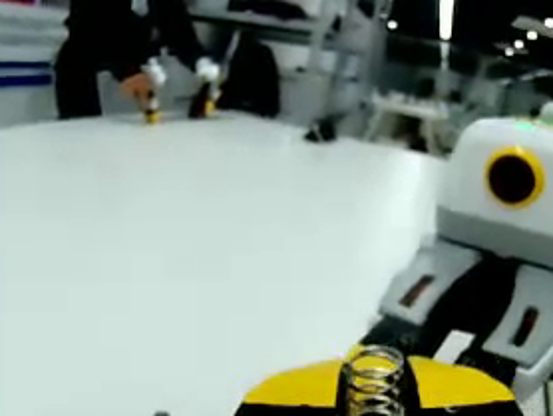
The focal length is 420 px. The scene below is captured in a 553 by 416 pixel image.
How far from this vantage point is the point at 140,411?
11.11 inches

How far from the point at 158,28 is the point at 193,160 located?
68.7cm

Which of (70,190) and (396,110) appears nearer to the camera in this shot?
(70,190)

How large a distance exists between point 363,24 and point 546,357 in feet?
11.490

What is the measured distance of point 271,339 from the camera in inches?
15.66

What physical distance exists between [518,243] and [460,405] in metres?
0.119

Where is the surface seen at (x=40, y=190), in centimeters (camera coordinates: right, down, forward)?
(-40.0, -1.9, 63.2)

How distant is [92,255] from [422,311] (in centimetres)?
42.7

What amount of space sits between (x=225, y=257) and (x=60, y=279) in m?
0.215

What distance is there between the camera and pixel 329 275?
1.772 ft

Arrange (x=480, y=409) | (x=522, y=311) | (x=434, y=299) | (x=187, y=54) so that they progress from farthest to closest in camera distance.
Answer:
(x=187, y=54) → (x=434, y=299) → (x=522, y=311) → (x=480, y=409)

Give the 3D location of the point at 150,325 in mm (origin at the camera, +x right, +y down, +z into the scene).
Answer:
(-125, 113, 386)

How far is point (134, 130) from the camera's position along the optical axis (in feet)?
3.788

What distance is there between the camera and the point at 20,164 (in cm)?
72.1

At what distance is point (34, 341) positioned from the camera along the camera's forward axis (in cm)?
32.0

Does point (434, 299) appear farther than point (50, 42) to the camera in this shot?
No

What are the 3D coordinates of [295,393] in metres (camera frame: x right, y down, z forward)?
(0.003, 0.043, 0.093)

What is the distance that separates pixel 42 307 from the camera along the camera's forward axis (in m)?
0.368

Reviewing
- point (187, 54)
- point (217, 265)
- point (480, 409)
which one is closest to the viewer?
point (480, 409)

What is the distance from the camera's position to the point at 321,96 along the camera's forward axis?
2488mm

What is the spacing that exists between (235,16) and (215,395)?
7.290 ft

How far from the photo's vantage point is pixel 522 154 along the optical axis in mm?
154

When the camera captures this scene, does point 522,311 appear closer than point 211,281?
Yes
